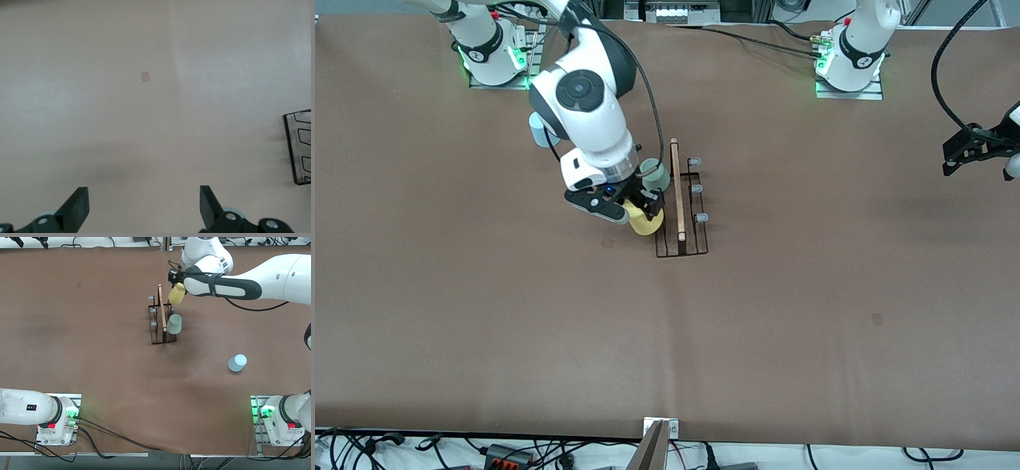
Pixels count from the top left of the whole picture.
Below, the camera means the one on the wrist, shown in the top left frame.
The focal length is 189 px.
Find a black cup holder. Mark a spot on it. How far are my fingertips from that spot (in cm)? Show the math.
Where the fingertips would meet: pixel (145, 189), depth: about 16.4 cm
Black cup holder: pixel (299, 148), depth: about 57.9 cm
Forward = object depth - fingertip depth = 57.9 - 16.4 = 41.5 cm
Right of the fingertips: about 45.3 cm
Down from the fingertips: about 3.0 cm
Distance = sqrt(forward^2 + right^2 + down^2) = sqrt(41.5^2 + 45.3^2 + 3.0^2) = 61.5 cm
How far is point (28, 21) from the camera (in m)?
0.578
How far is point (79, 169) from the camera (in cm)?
60.2
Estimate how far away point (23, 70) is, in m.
0.588
